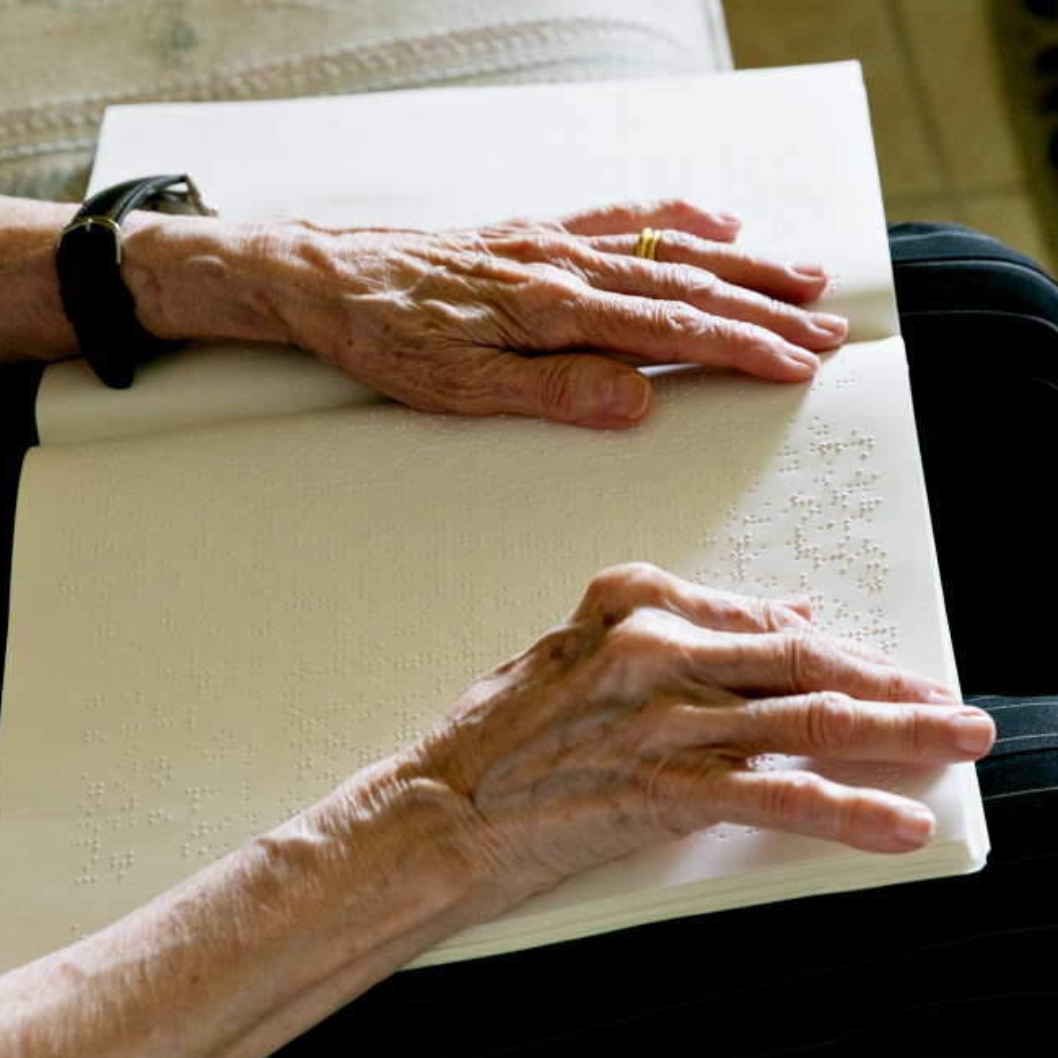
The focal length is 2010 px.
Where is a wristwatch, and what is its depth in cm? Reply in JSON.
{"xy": [104, 277], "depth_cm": 58.0}
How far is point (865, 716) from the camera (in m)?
0.494
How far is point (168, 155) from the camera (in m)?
0.642
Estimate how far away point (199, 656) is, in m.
0.540
